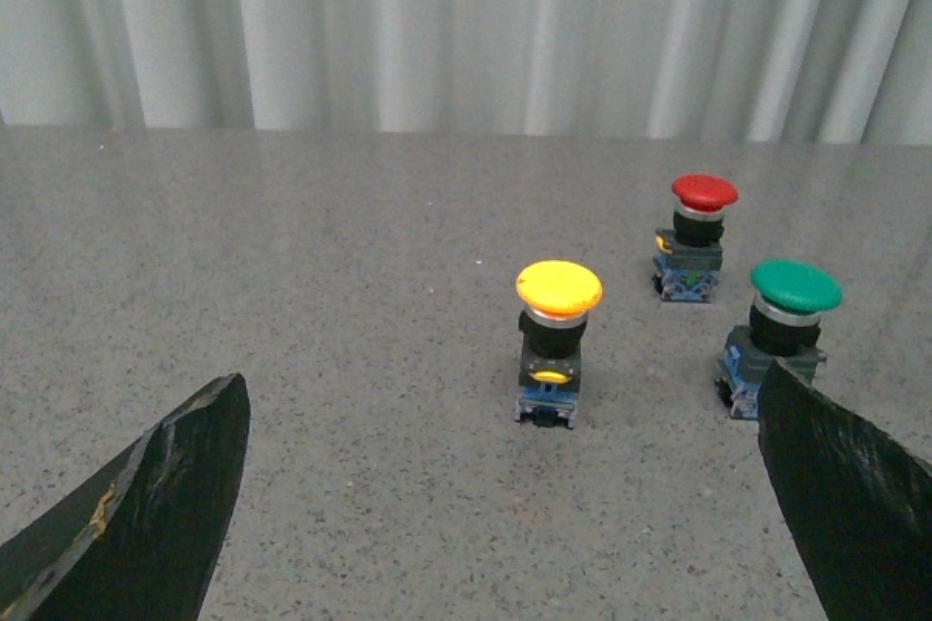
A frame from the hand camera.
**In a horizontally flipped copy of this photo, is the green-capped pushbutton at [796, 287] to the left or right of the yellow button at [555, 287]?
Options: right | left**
left

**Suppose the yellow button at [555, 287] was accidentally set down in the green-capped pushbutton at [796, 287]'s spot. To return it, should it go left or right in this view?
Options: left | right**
left

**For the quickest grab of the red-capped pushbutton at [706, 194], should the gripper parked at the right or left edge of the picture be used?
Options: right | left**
right

